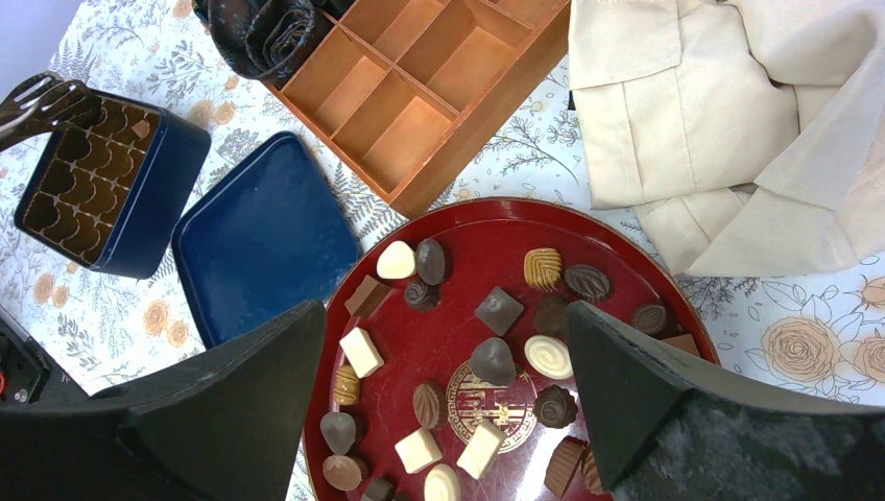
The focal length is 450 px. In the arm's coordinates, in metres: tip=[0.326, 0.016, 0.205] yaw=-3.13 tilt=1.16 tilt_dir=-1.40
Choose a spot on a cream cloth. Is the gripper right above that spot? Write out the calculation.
Cream cloth: pixel (695, 129)
Going straight down, the gripper lands at: (540, 344)
Offset right in the image ≈ 0.112 m
Offset up in the image ≈ 0.131 m
Image right, in the arm's axes = (cos(yaw), sin(yaw)) = (cos(-3.13), sin(-3.13)) = (-1.000, -0.012)
Image up, in the arm's axes = (-sin(yaw), cos(yaw)) = (0.012, -1.000)
Move = offset right × image right + offset up × image up = 0.112 × (-1.000, -0.012) + 0.131 × (0.012, -1.000) = (-0.110, -0.132) m
Goal = tip + move = (0.326, 0.016) + (-0.110, -0.132) = (0.216, -0.116) m
Distance to move = √((-0.110)² + (-0.132)²) = 0.172 m
Lined up (within 0.02 m)? 0.172 ≥ 0.02, so no
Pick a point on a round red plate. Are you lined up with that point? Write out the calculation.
Round red plate: pixel (486, 230)
Going straight down, the gripper lands at: (540, 344)
Offset right in the image ≈ -0.039 m
Offset up in the image ≈ 0.090 m
Image right, in the arm's axes = (cos(yaw), sin(yaw)) = (cos(-3.13), sin(-3.13)) = (-1.000, -0.012)
Image up, in the arm's axes = (-sin(yaw), cos(yaw)) = (0.012, -1.000)
Move = offset right × image right + offset up × image up = -0.039 × (-1.000, -0.012) + 0.090 × (0.012, -1.000) = (0.040, -0.090) m
Goal = tip + move = (0.326, 0.016) + (0.040, -0.090) = (0.366, -0.074) m
Distance to move = √(0.040² + (-0.090)²) = 0.098 m
Lined up (within 0.02 m)? 0.098 ≥ 0.02, so no
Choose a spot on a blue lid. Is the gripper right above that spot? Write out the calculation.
Blue lid: pixel (265, 247)
Going straight down, the gripper lands at: (540, 344)
Offset right in the image ≈ -0.265 m
Offset up in the image ≈ 0.100 m
Image right, in the arm's axes = (cos(yaw), sin(yaw)) = (cos(-3.13), sin(-3.13)) = (-1.000, -0.012)
Image up, in the arm's axes = (-sin(yaw), cos(yaw)) = (0.012, -1.000)
Move = offset right × image right + offset up × image up = -0.265 × (-1.000, -0.012) + 0.100 × (0.012, -1.000) = (0.266, -0.097) m
Goal = tip + move = (0.326, 0.016) + (0.266, -0.097) = (0.592, -0.081) m
Distance to move = √(0.266² + (-0.097)²) = 0.283 m
Lined up (within 0.02 m)? 0.283 ≥ 0.02, so no
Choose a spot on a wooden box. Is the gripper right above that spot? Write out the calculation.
Wooden box: pixel (425, 68)
Going straight down, the gripper lands at: (540, 344)
Offset right in the image ≈ -0.087 m
Offset up in the image ≈ 0.243 m
Image right, in the arm's axes = (cos(yaw), sin(yaw)) = (cos(-3.13), sin(-3.13)) = (-1.000, -0.012)
Image up, in the arm's axes = (-sin(yaw), cos(yaw)) = (0.012, -1.000)
Move = offset right × image right + offset up × image up = -0.087 × (-1.000, -0.012) + 0.243 × (0.012, -1.000) = (0.090, -0.242) m
Goal = tip + move = (0.326, 0.016) + (0.090, -0.242) = (0.416, -0.226) m
Distance to move = √(0.090² + (-0.242)²) = 0.258 m
Lined up (within 0.02 m)? 0.258 ≥ 0.02, so no
